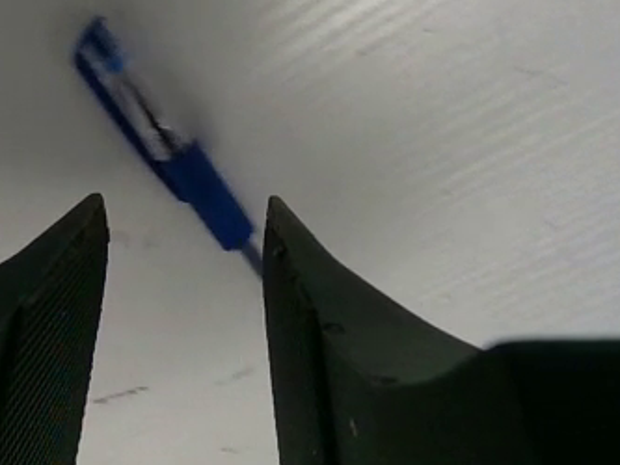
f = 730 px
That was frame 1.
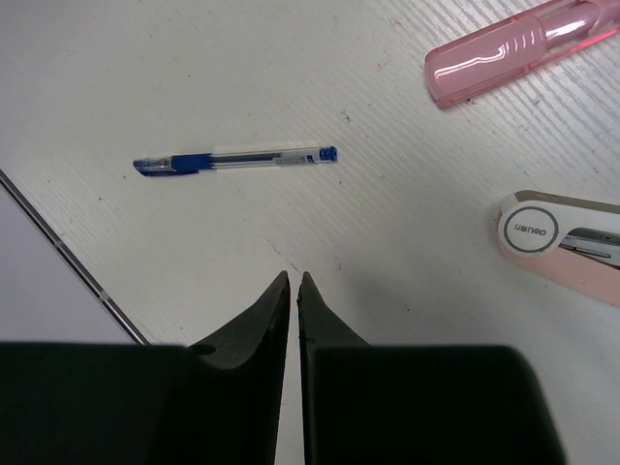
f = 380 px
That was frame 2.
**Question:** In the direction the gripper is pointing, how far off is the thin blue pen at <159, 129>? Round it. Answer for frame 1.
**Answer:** 3 centimeters

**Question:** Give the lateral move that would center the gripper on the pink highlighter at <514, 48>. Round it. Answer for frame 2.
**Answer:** 9 centimeters right

